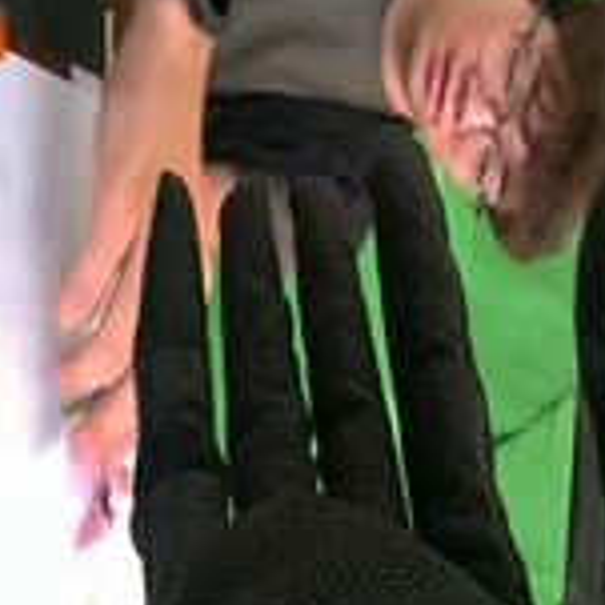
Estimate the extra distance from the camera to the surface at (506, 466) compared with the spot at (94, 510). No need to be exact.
106 centimetres behind.
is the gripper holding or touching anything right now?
No, the black fingers are open and don't appear to be holding anything.
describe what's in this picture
A black textured hand with four fingers reaches into view in front of a person with glasses, whose arm rests near a white surface, with a bright green area behind the fingers.
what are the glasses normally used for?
Helping someone see clearly
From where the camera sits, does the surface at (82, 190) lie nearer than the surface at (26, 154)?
No.
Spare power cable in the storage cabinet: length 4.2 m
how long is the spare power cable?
4.2 m
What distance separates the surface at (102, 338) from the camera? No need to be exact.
Roughly 31 centimetres.
